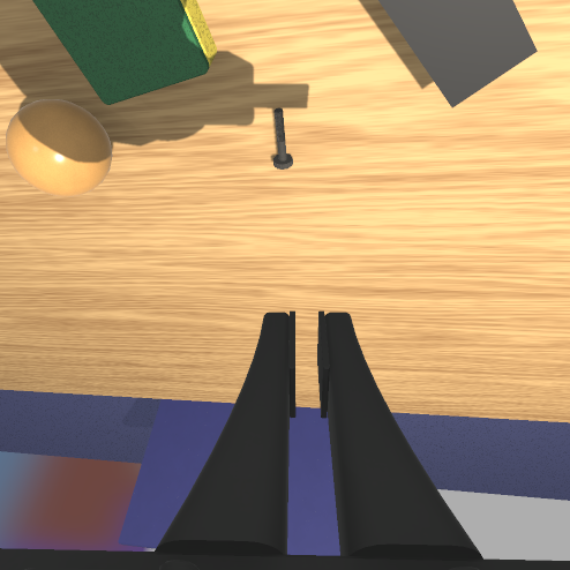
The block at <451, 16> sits 18.1 cm from the camera.
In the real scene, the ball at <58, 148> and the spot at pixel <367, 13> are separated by 19.8 cm, point to point.
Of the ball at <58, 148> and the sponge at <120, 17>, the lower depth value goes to the sponge.
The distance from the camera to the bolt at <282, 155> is 28.0 cm.
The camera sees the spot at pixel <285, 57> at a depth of 23.7 cm.
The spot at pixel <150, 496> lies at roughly 148.7 cm from the camera.
